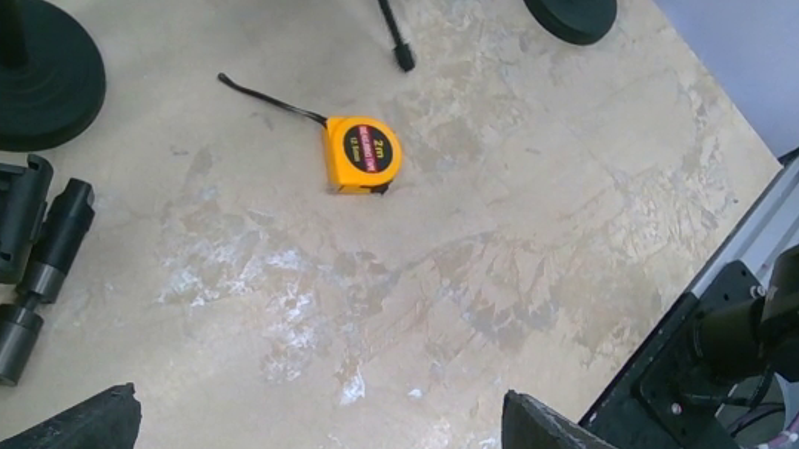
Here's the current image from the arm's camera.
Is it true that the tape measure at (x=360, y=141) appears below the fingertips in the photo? No.
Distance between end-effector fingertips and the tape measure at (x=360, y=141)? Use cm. The gap between the jaw tips and the tape measure at (x=360, y=141) is about 35.5 centimetres.
